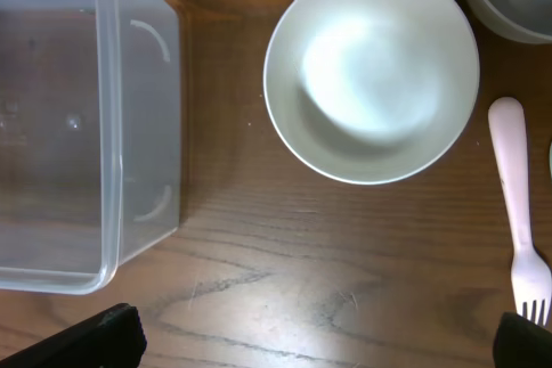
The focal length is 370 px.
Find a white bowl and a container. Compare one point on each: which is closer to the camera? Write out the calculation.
White bowl: pixel (370, 75), depth ≈ 24.8 cm
Container: pixel (66, 101), depth ≈ 27.5 cm
Comparison: 24.8 < 27.5
Answer: white bowl
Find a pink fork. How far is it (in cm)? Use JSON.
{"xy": [506, 124], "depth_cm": 23.7}
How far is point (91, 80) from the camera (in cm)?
27.1
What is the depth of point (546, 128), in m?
0.241
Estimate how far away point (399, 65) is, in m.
0.244
